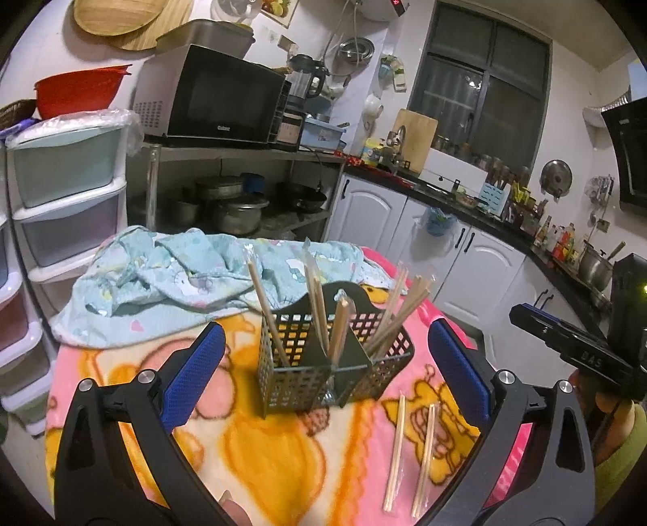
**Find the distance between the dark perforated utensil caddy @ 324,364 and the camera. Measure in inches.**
9.8 in.

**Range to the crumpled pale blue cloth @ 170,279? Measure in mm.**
370 mm.

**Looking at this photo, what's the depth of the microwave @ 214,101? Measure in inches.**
21.2 in.

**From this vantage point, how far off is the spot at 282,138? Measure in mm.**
905 mm.

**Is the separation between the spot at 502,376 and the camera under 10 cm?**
Yes.

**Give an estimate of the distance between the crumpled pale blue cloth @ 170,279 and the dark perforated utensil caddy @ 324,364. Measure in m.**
0.299 m.

